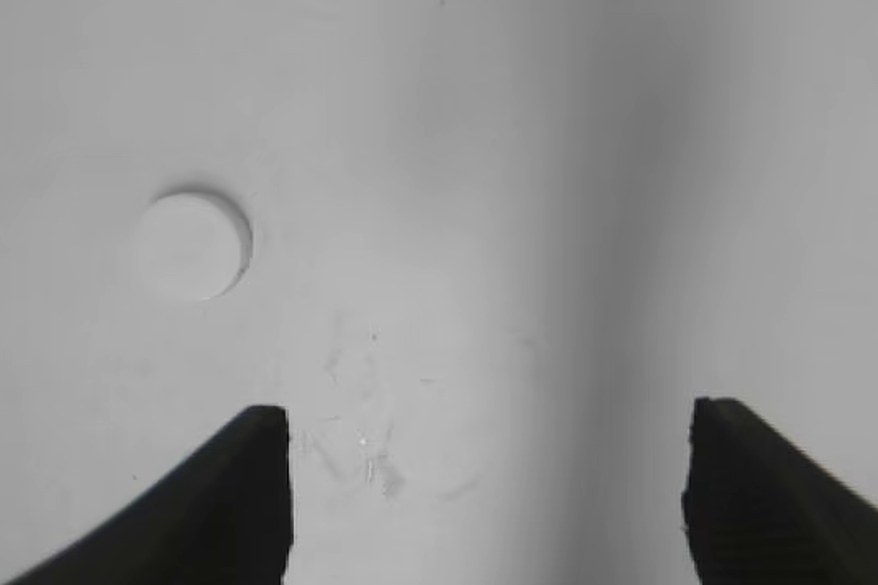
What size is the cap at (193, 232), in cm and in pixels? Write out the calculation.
Real size ≈ 4.4 cm
Opposite edges: (193, 183), (193, 301)
Apparent size = 301 - 183 = 118 px
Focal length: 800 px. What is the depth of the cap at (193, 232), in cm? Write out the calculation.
Distance from the camera = focal length × real size / apparent size = 800 × 4.4 / 118 = 29.8 cm
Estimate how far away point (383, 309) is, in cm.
30.3
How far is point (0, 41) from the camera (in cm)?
28.2
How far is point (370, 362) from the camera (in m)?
0.31
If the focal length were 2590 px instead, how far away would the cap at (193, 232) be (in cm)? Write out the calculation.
Distance from the camera = focal length × real size / apparent size = 2590 × 4.4 / 118 = 96.6 cm
